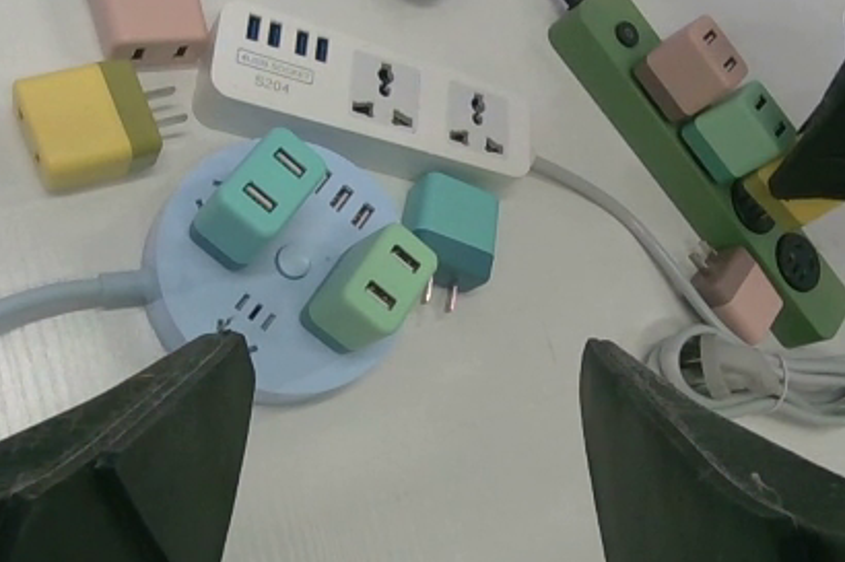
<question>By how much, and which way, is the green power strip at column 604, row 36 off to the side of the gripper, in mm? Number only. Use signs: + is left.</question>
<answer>-94</answer>
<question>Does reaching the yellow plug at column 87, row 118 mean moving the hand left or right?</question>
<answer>left</answer>
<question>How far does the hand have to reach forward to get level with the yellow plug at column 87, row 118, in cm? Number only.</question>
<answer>14.9</answer>
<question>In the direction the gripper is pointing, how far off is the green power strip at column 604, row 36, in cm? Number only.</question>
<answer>29.9</answer>
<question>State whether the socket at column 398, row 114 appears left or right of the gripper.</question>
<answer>left</answer>
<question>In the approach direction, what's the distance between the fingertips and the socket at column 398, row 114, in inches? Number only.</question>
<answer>7.9</answer>
